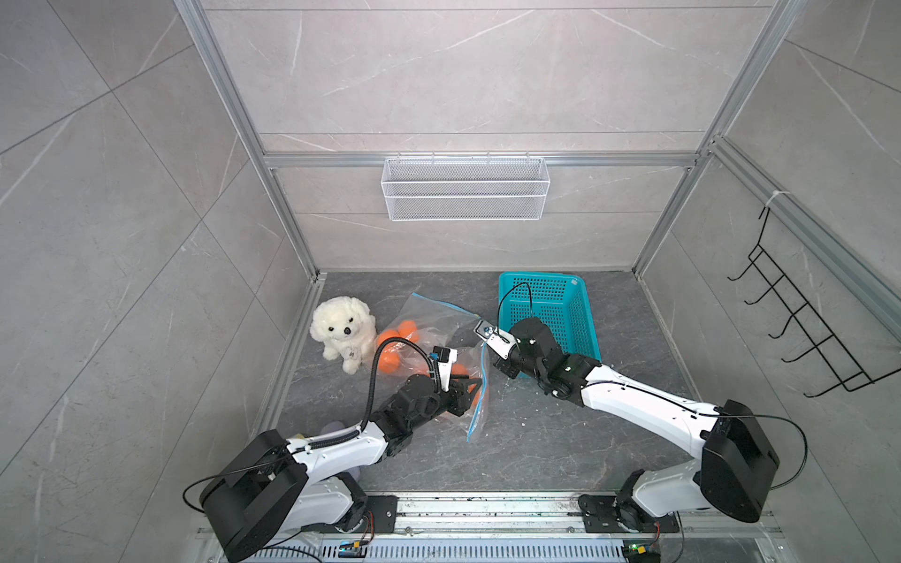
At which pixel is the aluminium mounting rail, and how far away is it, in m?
(538, 515), 0.762 m
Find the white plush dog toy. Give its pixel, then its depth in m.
(346, 326), 0.861 m
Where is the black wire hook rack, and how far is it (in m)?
(852, 377), 0.587 m
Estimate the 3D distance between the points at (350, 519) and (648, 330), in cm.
96.1
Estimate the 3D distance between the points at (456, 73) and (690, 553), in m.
1.152
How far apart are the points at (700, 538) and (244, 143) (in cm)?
140.3
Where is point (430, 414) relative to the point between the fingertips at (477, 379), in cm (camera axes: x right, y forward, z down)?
-10.2, -11.6, 4.5
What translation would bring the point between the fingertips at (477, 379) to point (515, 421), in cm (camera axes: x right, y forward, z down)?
10.3, 7.5, 12.6
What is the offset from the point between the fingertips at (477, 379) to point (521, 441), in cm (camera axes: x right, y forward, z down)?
11.3, 4.2, 16.5
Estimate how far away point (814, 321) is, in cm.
66.7
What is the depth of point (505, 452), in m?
0.837
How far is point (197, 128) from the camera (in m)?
0.732
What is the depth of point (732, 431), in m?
0.471
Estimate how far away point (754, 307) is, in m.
0.794
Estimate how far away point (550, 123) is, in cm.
87.5
